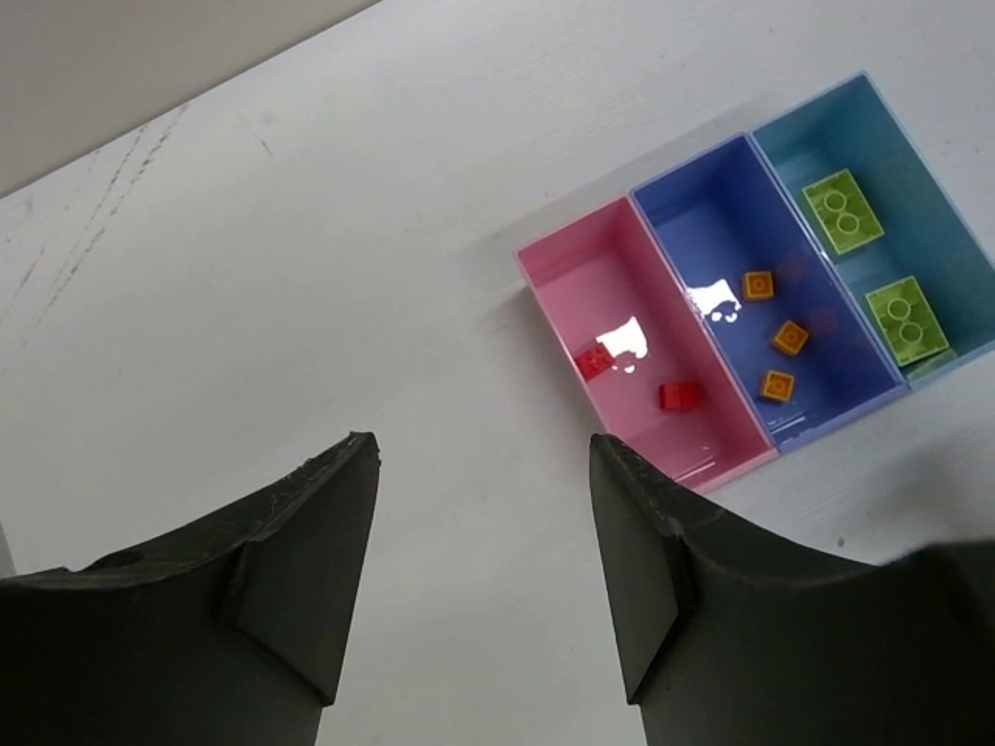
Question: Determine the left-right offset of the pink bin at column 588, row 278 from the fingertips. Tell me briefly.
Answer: From here, 2.6 inches to the right.

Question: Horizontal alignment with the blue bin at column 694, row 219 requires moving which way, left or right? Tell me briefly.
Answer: Right, as far as I can tell.

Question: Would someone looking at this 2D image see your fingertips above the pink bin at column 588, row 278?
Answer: No.

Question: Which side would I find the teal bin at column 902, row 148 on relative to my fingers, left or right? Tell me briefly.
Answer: The teal bin at column 902, row 148? right.

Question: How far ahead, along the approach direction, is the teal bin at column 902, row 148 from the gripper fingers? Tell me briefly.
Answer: Estimated 9.2 inches.

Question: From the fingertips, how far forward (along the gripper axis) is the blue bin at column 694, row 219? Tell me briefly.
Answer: It's 10.3 inches.

